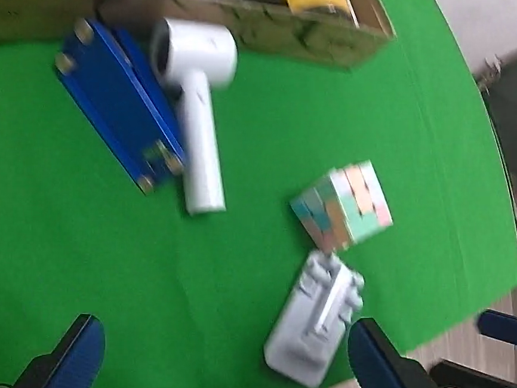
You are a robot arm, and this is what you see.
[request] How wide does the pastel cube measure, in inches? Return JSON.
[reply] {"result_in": 3.0}
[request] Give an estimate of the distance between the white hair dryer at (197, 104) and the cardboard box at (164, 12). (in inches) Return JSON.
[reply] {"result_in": 3.4}
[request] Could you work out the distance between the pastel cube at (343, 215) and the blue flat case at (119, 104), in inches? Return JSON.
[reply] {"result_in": 7.4}
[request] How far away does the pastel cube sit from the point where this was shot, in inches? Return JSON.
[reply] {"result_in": 11.0}
